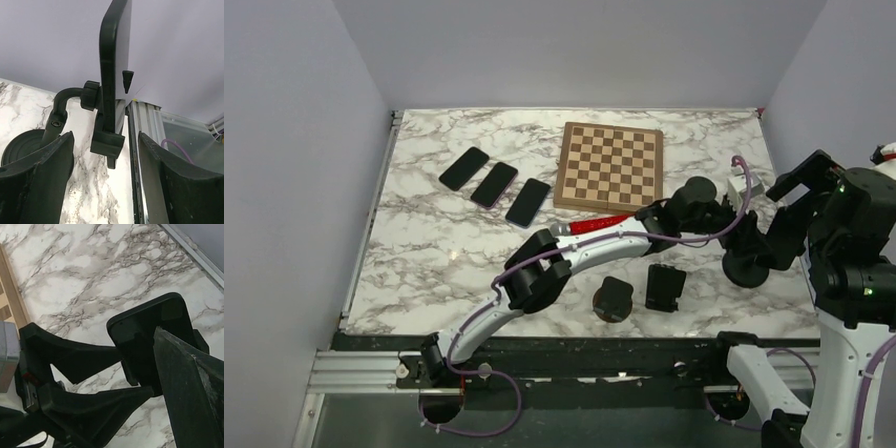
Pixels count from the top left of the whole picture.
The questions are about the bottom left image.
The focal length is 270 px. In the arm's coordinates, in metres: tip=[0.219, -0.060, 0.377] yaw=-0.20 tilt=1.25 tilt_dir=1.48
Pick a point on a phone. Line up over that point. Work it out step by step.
Phone: pixel (150, 323)
Where the gripper would land: (147, 381)
Offset right in the picture: about 0.034 m
Offset up in the picture: about 0.030 m
Picture right, in the arm's axes = (cos(yaw), sin(yaw)) = (cos(-0.20), sin(-0.20)) = (0.980, -0.199)
Picture up, in the arm's axes = (-sin(yaw), cos(yaw)) = (0.199, 0.980)
Move = offset right * picture right + offset up * picture up = 0.034 * (0.980, -0.199) + 0.030 * (0.199, 0.980) = (0.039, 0.023) m
Target = tip + move = (0.219, -0.060) + (0.039, 0.023) = (0.258, -0.037) m
Distance to move = sqrt(0.039^2 + 0.023^2) = 0.045 m
Lined up before moving (within 0.02 m)? 0.045 >= 0.02, so no
